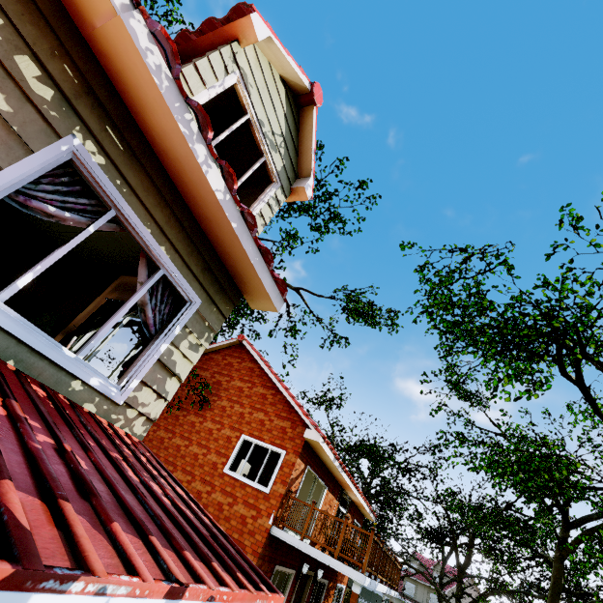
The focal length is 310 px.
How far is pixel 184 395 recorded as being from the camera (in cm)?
1412

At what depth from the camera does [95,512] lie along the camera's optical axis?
1319 millimetres

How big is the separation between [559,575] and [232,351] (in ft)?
57.8

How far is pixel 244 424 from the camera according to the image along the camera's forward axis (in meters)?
12.2

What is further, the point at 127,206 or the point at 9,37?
the point at 127,206

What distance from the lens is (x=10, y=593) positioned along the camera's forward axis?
29.7 inches

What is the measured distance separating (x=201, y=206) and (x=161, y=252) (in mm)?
674

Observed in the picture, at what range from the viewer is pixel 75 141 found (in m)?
2.52

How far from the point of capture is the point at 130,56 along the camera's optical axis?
8.10 feet

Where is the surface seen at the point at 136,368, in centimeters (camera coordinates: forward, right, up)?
(319, -171, -70)

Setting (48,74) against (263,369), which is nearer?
(48,74)

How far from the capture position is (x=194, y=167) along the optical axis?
3063 millimetres

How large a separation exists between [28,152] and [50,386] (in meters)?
1.80

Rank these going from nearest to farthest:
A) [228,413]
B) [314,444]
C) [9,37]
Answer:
[9,37]
[314,444]
[228,413]

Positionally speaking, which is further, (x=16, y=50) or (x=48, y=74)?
(x=48, y=74)

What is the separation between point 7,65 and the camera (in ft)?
6.98

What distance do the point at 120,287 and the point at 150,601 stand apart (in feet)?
17.9

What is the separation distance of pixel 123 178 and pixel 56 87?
737 mm

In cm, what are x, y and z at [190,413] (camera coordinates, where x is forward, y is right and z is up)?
(1333, -481, -483)

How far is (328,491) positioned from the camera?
1352 cm

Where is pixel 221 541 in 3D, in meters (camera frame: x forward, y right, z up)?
(2.16, -0.57, -1.69)

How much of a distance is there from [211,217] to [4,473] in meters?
2.91

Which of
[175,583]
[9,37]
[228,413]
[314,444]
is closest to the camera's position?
[175,583]
